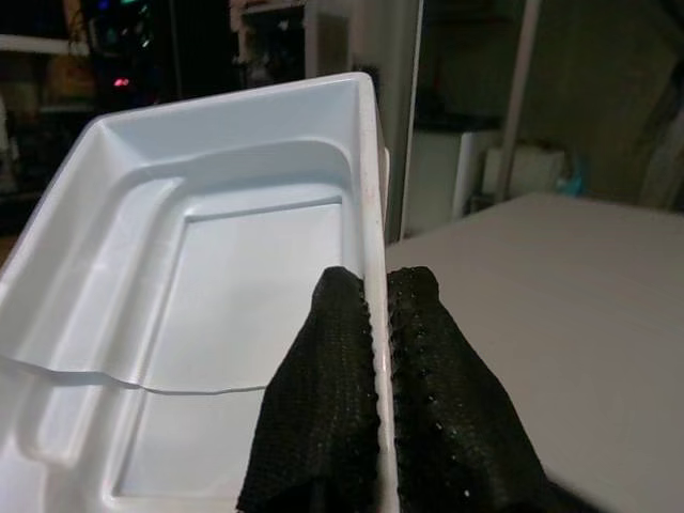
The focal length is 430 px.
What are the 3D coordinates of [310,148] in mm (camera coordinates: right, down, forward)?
(-11, -35, 142)

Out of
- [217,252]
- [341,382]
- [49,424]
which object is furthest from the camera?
[217,252]

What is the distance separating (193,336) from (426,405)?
0.087m

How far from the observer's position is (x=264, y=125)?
0.138m

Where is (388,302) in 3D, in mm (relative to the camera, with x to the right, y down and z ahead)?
(9, 9, 81)

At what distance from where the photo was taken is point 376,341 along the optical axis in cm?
7.6

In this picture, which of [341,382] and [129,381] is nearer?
[341,382]

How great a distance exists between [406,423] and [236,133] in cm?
10.9

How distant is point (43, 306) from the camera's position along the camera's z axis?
126mm

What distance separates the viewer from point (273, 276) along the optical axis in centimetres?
13.4

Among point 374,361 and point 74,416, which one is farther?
point 74,416

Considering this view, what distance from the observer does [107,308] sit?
127 millimetres

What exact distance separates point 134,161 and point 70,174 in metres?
0.020

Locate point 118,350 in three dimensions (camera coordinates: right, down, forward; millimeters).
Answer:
(-63, 27, 121)

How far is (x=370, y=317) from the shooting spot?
0.260 feet

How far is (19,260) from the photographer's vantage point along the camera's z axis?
12.3cm

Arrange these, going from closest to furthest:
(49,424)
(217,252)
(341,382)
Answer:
(341,382)
(49,424)
(217,252)

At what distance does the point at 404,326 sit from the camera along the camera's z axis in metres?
0.072

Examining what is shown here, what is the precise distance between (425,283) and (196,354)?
75 millimetres

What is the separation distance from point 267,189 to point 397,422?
0.106 m

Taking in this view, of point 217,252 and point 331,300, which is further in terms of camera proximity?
point 217,252

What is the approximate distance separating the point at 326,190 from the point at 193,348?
0.218ft

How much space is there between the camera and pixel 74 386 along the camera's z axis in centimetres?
11.5
